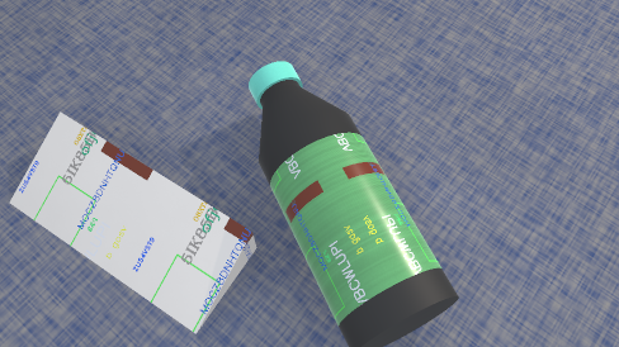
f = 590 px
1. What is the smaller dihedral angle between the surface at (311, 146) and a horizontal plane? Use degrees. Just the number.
9
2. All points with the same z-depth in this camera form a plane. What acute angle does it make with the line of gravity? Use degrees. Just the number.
65
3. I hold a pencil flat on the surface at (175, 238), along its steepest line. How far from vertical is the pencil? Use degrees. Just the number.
64
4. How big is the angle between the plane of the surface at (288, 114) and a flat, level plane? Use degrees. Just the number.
30
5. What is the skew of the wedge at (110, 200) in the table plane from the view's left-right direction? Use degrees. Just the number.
33
